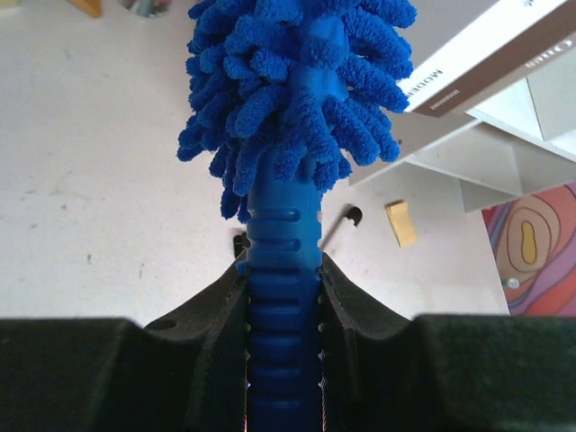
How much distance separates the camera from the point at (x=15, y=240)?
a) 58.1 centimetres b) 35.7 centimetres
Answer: b) 35.7 centimetres
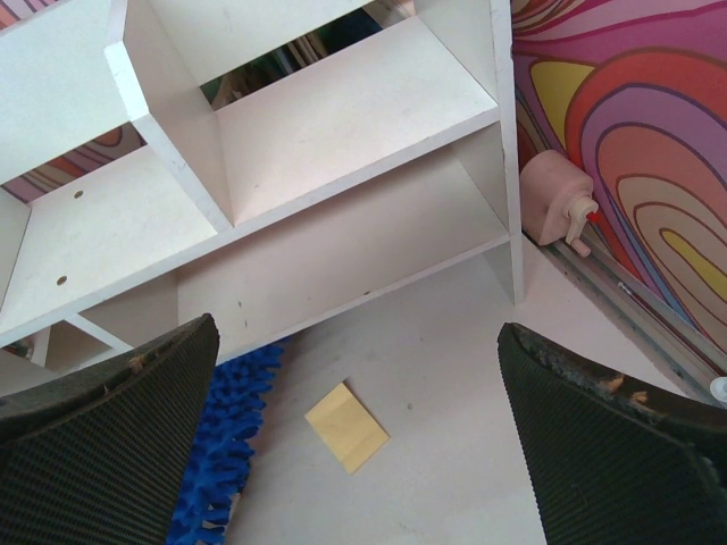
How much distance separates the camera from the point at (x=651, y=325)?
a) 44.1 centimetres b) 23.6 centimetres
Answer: a) 44.1 centimetres
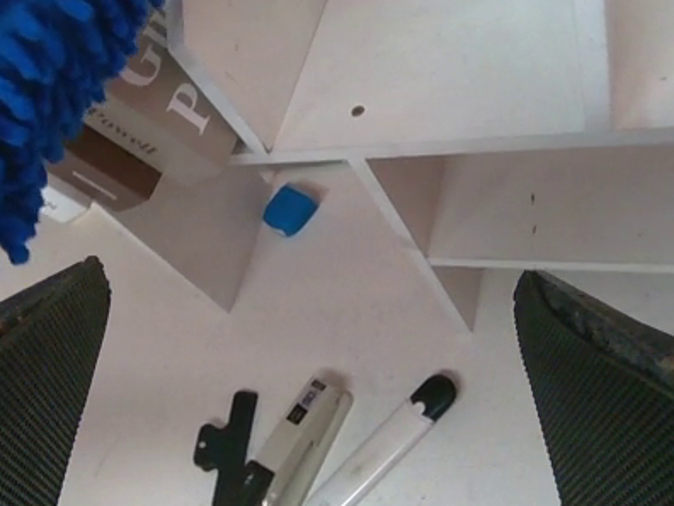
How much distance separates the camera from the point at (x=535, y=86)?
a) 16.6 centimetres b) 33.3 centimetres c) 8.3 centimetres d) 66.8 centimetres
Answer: b) 33.3 centimetres
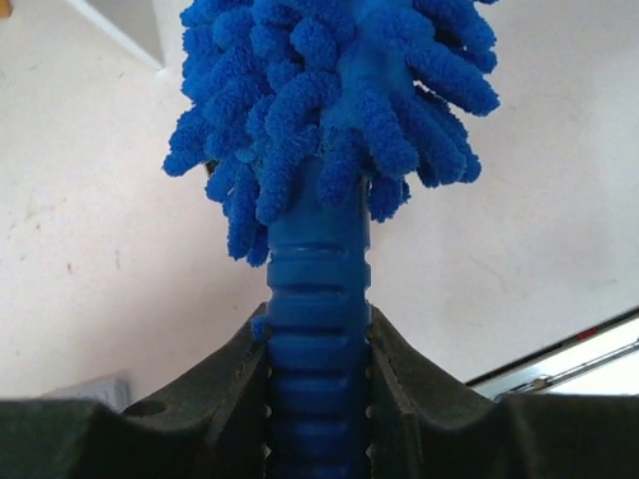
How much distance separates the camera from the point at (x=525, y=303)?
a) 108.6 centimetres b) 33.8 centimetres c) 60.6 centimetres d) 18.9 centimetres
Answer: b) 33.8 centimetres
